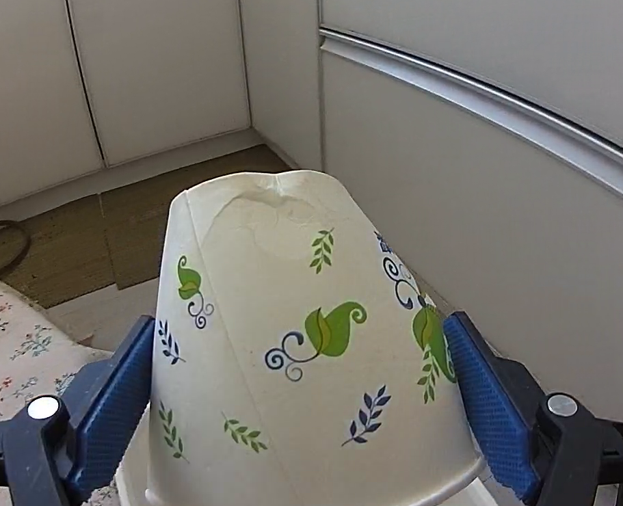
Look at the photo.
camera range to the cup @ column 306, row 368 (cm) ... 9
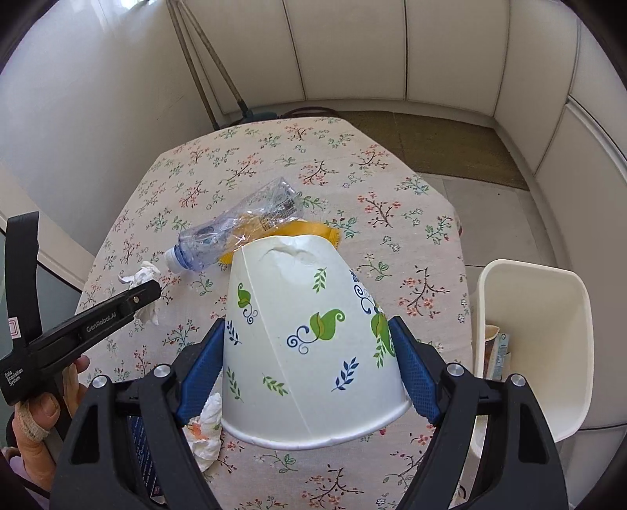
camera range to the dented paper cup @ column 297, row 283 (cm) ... 9
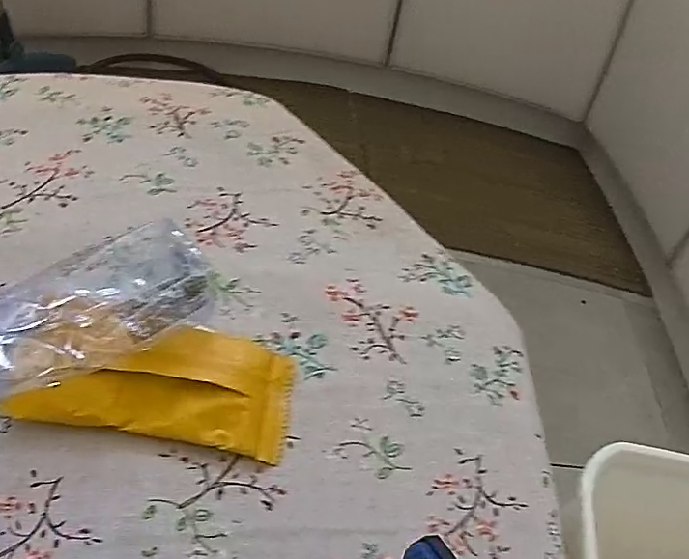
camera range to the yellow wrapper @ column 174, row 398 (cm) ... 25
